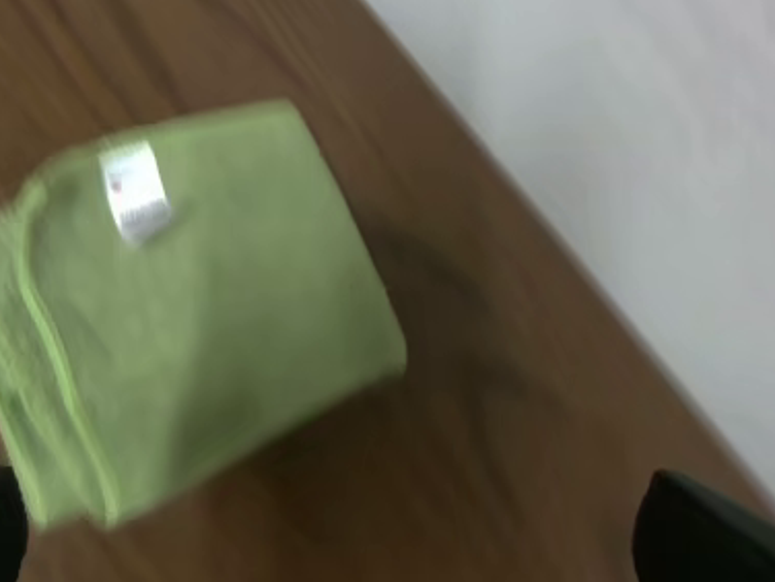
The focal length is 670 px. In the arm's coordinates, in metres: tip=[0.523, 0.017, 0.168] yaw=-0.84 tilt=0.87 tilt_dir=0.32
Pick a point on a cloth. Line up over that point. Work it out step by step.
Cloth: pixel (161, 347)
Where the gripper would land: (131, 491)
Error right in the picture ≈ 0.005 m
Error up in the picture ≈ 0.046 m
Picture right, in the arm's axes = (cos(yaw), sin(yaw)) = (cos(-0.84), sin(-0.84)) = (0.667, -0.745)
Picture up, in the arm's axes = (-sin(yaw), cos(yaw)) = (0.745, 0.667)
Move = error right × picture right + error up × picture up = 0.005 × (0.667, -0.745) + 0.046 × (0.745, 0.667) = (0.038, 0.027) m
Goal = tip + move = (0.523, 0.017) + (0.038, 0.027) = (0.561, 0.044) m
Distance to move = √(0.038² + 0.027²) = 0.047 m
Lined up before moving (within 0.02 m)? 0.047 ≥ 0.02, so no
